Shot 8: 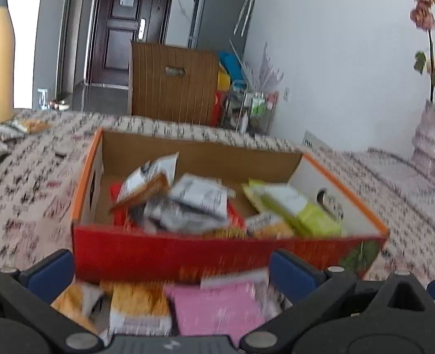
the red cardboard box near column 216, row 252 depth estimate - 0.24m.
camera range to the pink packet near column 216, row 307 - 0.21m.
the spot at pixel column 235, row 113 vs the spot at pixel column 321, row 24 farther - The spot at pixel column 235, row 113.
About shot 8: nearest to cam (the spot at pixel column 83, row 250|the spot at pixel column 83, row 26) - The spot at pixel column 83, row 250.
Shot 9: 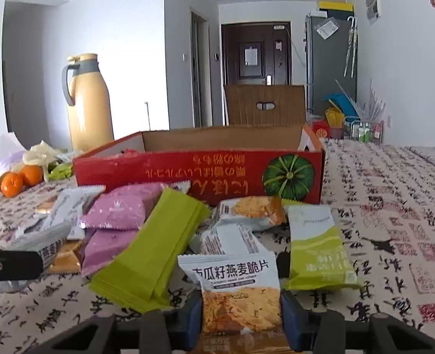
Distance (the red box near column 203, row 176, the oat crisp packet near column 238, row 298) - 0.21m.
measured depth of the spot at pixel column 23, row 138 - 3.58m.
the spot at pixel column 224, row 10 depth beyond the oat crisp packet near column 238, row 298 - 4.31m.
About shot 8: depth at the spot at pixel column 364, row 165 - 0.77m.
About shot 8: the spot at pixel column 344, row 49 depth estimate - 1.40m.
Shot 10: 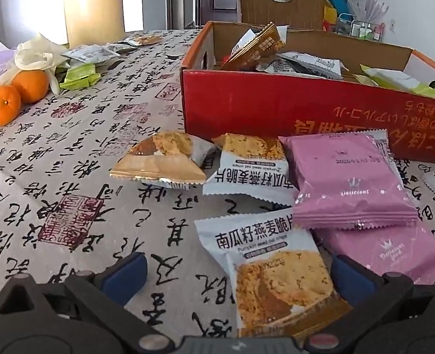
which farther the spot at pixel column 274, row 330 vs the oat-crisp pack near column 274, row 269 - The oat-crisp pack near column 274, row 269.
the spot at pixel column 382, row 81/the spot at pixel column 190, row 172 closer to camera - The spot at pixel column 190, row 172.
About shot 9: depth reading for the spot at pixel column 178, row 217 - 0.24m.
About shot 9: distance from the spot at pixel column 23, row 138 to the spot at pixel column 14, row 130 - 0.26m.
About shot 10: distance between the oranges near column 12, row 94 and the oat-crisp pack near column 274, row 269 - 0.36m.
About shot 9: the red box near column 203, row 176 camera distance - 0.33m.
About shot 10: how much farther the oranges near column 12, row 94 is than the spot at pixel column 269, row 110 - 0.08m.
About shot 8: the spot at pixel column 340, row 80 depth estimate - 1.45m.
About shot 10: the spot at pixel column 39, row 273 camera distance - 0.15m.
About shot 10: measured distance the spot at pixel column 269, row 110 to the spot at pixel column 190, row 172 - 0.08m.
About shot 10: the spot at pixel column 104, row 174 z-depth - 0.22m.
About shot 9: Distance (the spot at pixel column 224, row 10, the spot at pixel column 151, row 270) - 5.24m.
